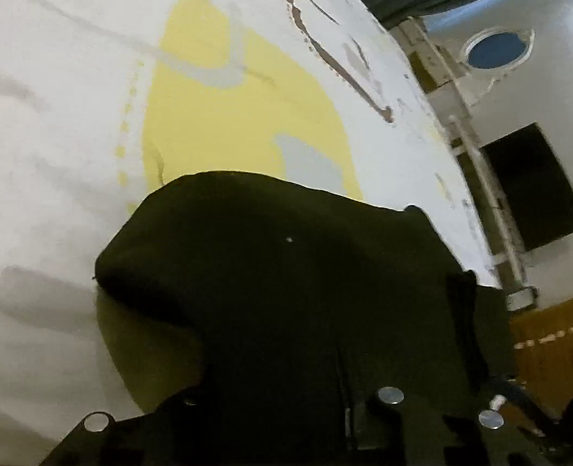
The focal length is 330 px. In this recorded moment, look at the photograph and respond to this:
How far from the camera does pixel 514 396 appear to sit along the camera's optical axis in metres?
0.249

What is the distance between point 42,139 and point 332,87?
0.299 meters

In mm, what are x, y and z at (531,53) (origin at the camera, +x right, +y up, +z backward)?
(2187, 1661, -2064)

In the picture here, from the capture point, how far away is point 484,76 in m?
2.356

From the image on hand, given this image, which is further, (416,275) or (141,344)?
(416,275)

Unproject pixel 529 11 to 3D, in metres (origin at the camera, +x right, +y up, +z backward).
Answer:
(2.409, 2.283, -2.095)

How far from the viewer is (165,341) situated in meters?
0.097

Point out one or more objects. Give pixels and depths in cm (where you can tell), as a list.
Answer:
- dark screen [534,185]: 176.4 cm
- oval mirror [497,48]

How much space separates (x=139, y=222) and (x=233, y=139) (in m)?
0.081

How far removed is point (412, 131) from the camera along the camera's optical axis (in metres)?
0.623

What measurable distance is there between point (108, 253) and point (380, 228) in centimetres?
18.4

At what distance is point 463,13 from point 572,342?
127.55 inches

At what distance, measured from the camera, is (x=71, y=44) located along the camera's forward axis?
10.6 cm

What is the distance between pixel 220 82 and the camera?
178 millimetres

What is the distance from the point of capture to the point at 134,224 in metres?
0.102

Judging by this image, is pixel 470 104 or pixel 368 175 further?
pixel 470 104

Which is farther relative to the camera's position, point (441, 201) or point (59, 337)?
point (441, 201)

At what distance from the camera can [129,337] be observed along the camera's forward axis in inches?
3.49
